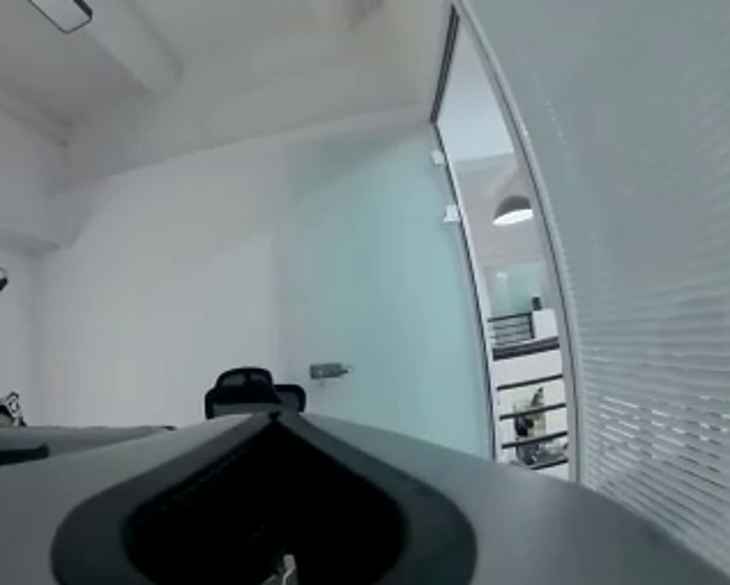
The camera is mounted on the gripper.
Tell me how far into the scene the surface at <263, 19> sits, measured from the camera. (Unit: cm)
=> Approx. 205 centimetres.
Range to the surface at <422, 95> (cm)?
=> Approx. 192 centimetres.
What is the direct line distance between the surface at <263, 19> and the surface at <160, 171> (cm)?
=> Approx. 142 centimetres.
